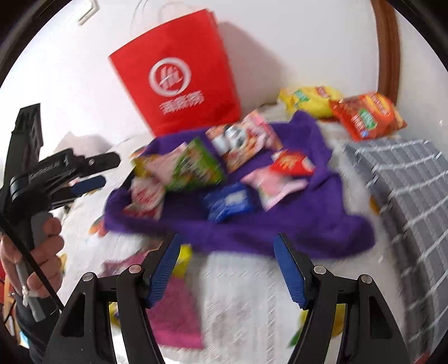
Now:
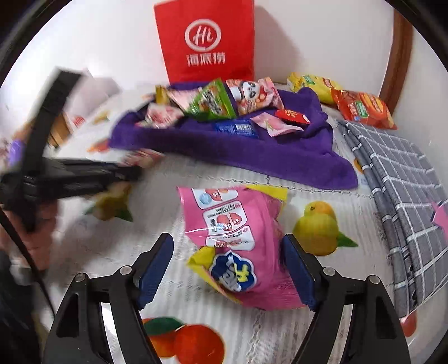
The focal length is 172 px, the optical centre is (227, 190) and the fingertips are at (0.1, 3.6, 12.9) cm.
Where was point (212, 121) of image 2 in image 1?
[201, 191]
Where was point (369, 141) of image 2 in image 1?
[384, 171]
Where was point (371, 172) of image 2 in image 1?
[390, 214]
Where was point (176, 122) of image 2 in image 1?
[164, 198]
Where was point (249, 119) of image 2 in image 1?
[241, 180]
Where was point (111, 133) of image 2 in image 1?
[104, 219]
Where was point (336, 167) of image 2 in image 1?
[350, 237]
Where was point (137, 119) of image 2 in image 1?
[124, 201]
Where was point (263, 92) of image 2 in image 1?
[251, 135]
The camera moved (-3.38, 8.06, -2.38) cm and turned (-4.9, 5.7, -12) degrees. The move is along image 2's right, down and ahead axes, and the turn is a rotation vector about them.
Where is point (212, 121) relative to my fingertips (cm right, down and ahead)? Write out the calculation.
In image 1: (201, 191)
Lens distortion: too large to triangulate
Depth by eye: about 26.4 cm
Right of the camera: about -2.4 cm
Down from the camera: about -11.3 cm
From the fingertips = (right, down, depth) - fingertips = (-2.4, -11.3, 26.4) - (0.1, 3.6, 12.9) = (-2.5, -14.9, 13.5) cm
Between the fingers? no
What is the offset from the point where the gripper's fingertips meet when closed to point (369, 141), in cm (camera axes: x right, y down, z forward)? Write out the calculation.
In image 1: (384, 171)
Lens distortion: too large to triangulate
Depth by eye: about 19.7 cm
Right of the camera: about 22.7 cm
Down from the camera: about -7.8 cm
From the fingertips = (right, down, depth) - fingertips = (22.7, -7.8, 19.7) - (0.1, 3.6, 12.9) = (22.6, -11.4, 6.8) cm
Between the fingers? no
